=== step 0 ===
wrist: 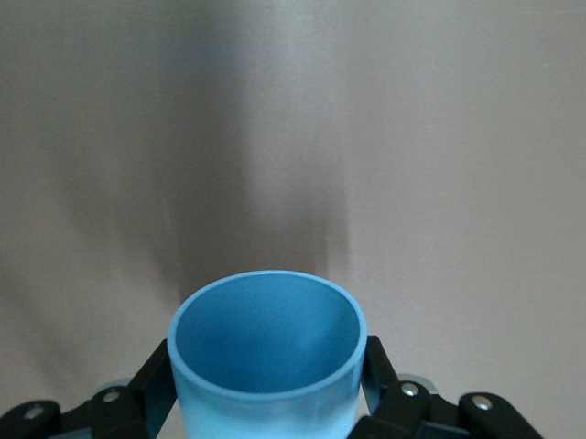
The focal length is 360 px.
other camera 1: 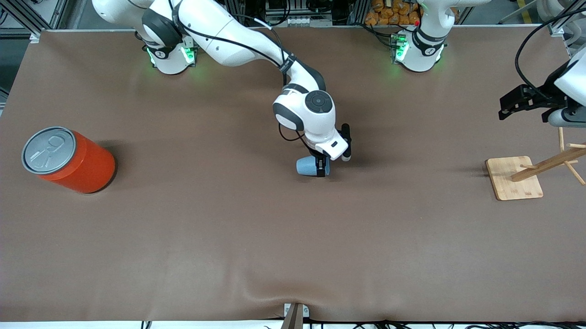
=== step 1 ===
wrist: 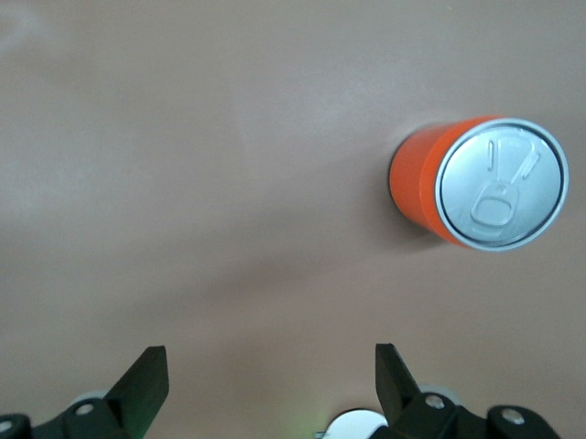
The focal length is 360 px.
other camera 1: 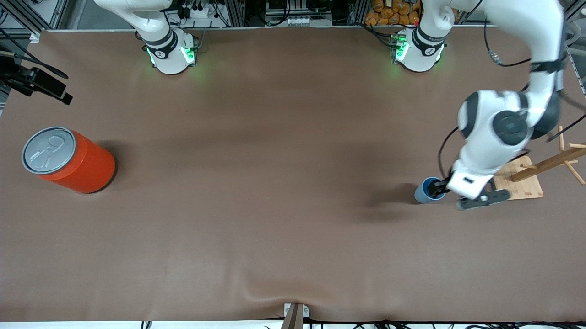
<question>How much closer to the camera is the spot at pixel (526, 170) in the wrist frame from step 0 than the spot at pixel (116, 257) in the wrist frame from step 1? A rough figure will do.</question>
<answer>19 inches</answer>
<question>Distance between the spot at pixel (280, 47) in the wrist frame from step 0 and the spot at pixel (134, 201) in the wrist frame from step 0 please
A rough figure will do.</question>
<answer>~4 inches</answer>
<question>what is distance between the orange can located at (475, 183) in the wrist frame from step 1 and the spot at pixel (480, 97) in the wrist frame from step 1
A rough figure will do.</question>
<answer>~10 inches</answer>
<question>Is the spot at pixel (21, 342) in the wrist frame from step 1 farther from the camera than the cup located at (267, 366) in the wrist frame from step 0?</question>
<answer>yes</answer>
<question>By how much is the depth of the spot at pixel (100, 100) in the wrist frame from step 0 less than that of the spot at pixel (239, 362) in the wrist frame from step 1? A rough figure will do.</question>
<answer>21 inches</answer>
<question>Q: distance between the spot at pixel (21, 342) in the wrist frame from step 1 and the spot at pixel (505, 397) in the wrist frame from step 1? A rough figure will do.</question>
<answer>~39 inches</answer>
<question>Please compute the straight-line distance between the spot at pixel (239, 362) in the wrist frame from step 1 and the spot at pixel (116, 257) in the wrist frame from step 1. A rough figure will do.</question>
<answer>~13 inches</answer>
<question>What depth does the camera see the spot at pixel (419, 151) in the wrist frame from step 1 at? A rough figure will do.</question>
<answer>~20 inches</answer>
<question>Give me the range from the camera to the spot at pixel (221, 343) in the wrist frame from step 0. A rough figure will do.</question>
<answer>~7 inches</answer>
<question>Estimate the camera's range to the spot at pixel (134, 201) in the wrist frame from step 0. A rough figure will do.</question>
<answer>~7 inches</answer>
